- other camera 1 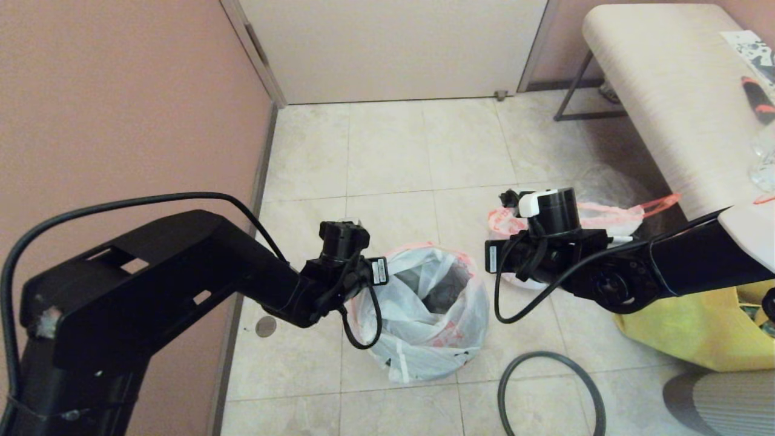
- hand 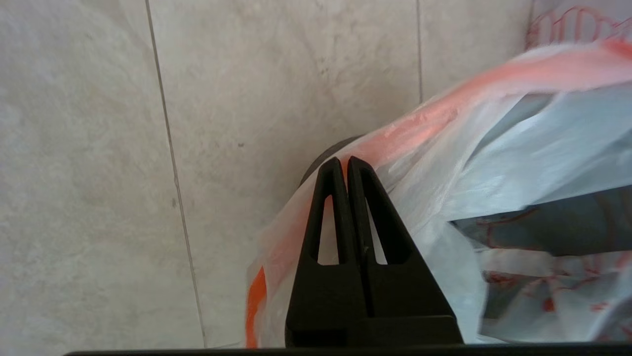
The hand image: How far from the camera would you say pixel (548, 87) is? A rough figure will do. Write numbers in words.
Thirteen centimetres
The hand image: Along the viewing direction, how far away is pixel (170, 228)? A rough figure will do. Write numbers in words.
Thirty-seven centimetres
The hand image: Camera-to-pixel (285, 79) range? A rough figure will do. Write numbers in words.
Thirty-seven centimetres
